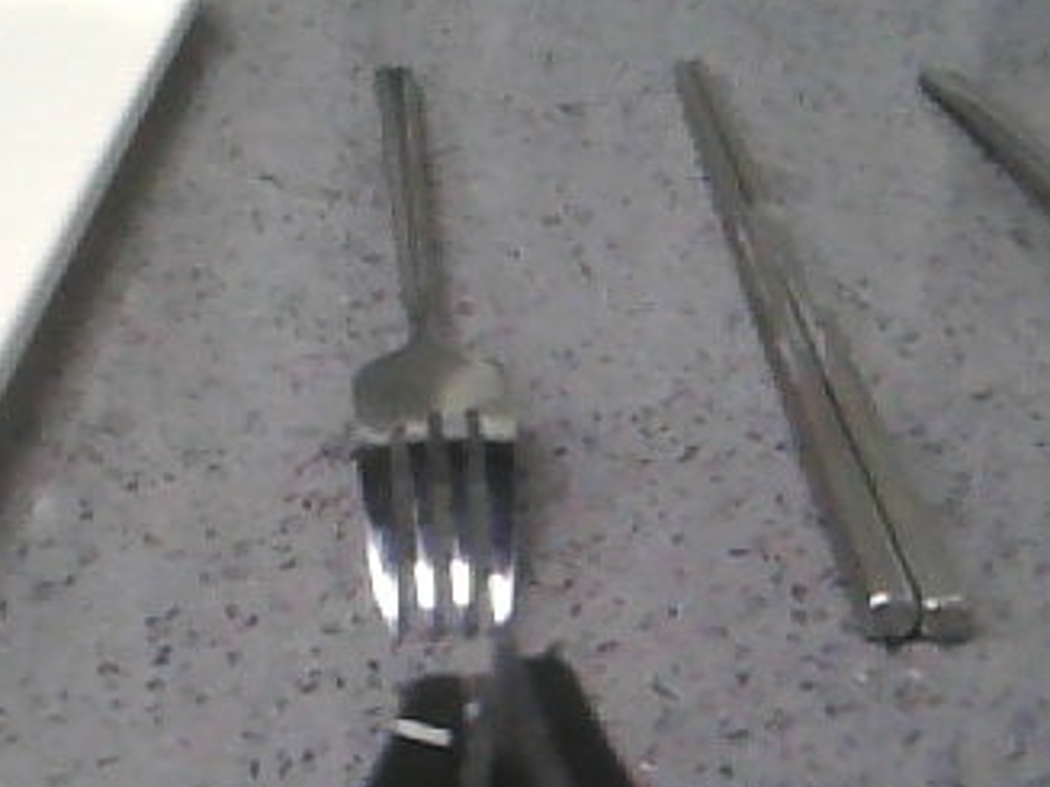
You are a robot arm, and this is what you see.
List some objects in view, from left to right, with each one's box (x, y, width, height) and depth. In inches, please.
1. silver metal fork: [353, 67, 164, 569], 9.1 in
2. metal chopstick: [674, 58, 299, 584], 8.4 in

